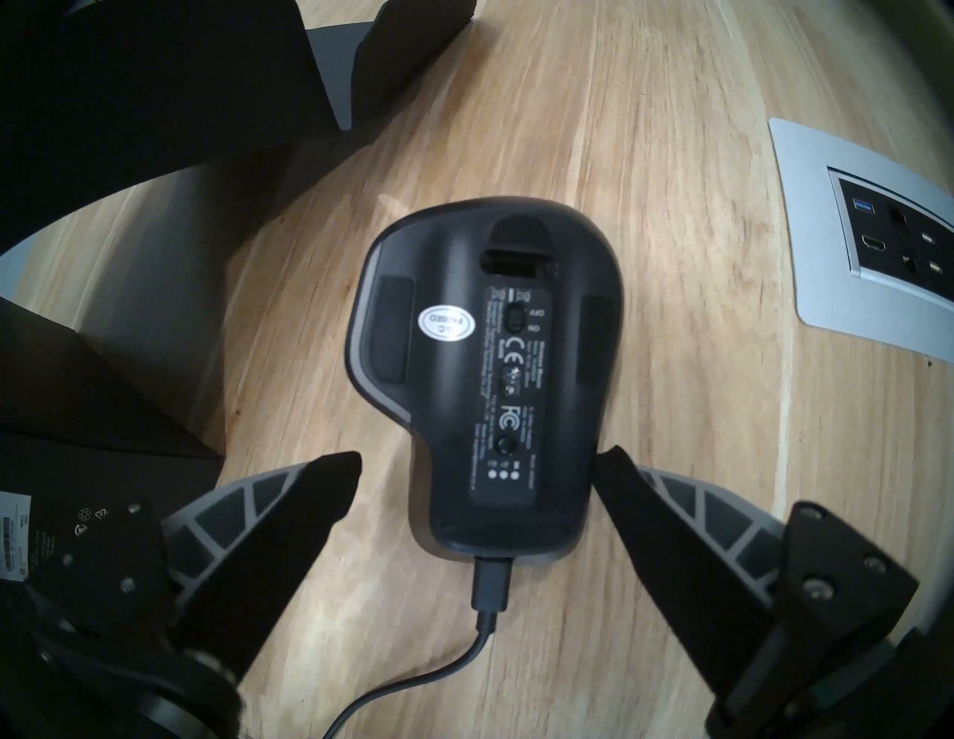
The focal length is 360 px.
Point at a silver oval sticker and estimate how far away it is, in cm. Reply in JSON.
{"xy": [445, 324], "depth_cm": 10.2}
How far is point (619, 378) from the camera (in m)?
0.14
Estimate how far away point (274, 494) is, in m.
0.08
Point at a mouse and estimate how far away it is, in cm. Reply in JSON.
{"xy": [485, 376], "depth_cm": 10.1}
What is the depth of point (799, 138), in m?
0.15
